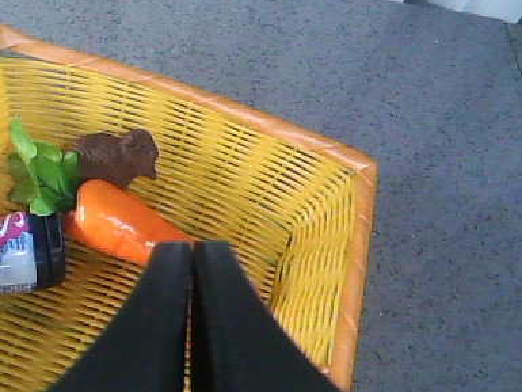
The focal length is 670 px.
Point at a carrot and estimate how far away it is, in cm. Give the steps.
Location: (109, 221)
Endpoints: (114, 255), (140, 202)
Apparent size = √((140 − 114)² + (255 − 202)²) = 59 px
Real size ≈ 3.6 cm
Depth = focal length × real size ÷ apparent size = 670 × 3.6 ÷ 59 = 40.9 cm
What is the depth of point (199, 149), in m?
0.472
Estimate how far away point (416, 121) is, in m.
0.574
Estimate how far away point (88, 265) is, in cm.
43.1
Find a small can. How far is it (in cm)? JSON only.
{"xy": [12, 252], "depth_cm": 38.0}
